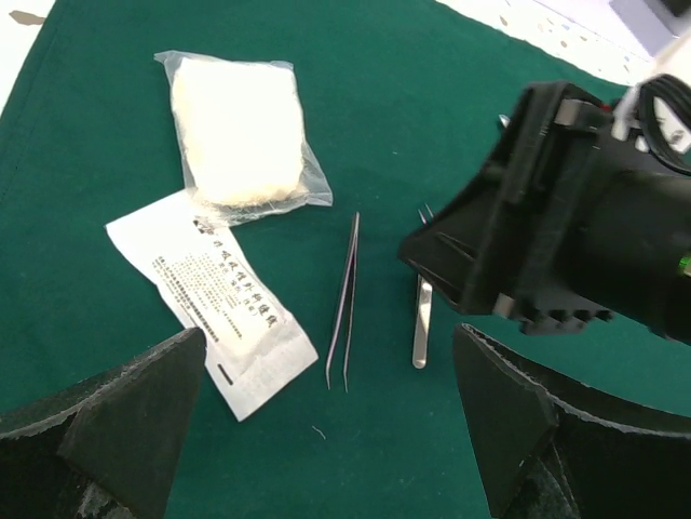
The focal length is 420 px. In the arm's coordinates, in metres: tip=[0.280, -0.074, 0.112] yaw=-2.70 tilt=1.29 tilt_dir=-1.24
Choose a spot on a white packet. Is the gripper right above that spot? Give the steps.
White packet: pixel (260, 348)
Where the gripper would land: (267, 375)
Offset right in the picture ≈ -0.004 m
Offset up in the picture ≈ 0.014 m
Picture right, in the arm's axes = (cos(yaw), sin(yaw)) = (cos(-2.70), sin(-2.70)) = (-0.904, -0.427)
Picture up, in the arm's axes = (-sin(yaw), cos(yaw)) = (0.427, -0.904)
Move = offset right × picture right + offset up × picture up = -0.004 × (-0.904, -0.427) + 0.014 × (0.427, -0.904) = (0.010, -0.011) m
New position = tip + move = (0.280, -0.074) + (0.010, -0.011) = (0.290, -0.085) m
Length of the move = √(0.010² + (-0.011)²) = 0.015 m
Lined up (within 0.02 m)? 0.015 < 0.02, so yes
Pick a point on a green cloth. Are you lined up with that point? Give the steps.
Green cloth: pixel (406, 81)
Where the gripper would land: (267, 375)
Offset right in the picture ≈ 0.103 m
Offset up in the picture ≈ 0.264 m
Picture right, in the arm's axes = (cos(yaw), sin(yaw)) = (cos(-2.70), sin(-2.70)) = (-0.904, -0.427)
Picture up, in the arm's axes = (-sin(yaw), cos(yaw)) = (0.427, -0.904)
Move = offset right × picture right + offset up × picture up = 0.103 × (-0.904, -0.427) + 0.264 × (0.427, -0.904) = (0.020, -0.283) m
New position = tip + move = (0.280, -0.074) + (0.020, -0.283) = (0.300, -0.357) m
Length of the move = √(0.020² + (-0.283)²) = 0.284 m
Lined up (within 0.02 m)? 0.284 ≥ 0.02, so no
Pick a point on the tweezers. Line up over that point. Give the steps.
Tweezers: pixel (347, 297)
Where the gripper would land: (267, 375)
Offset right in the picture ≈ 0.048 m
Offset up in the picture ≈ 0.053 m
Picture right, in the arm's axes = (cos(yaw), sin(yaw)) = (cos(-2.70), sin(-2.70)) = (-0.904, -0.427)
Picture up, in the arm's axes = (-sin(yaw), cos(yaw)) = (0.427, -0.904)
Move = offset right × picture right + offset up × picture up = 0.048 × (-0.904, -0.427) + 0.053 × (0.427, -0.904) = (-0.021, -0.068) m
New position = tip + move = (0.280, -0.074) + (-0.021, -0.068) = (0.259, -0.142) m
Length of the move = √((-0.021)² + (-0.068)²) = 0.071 m
Lined up to begin with (within 0.02 m)? 0.071 ≥ 0.02, so no
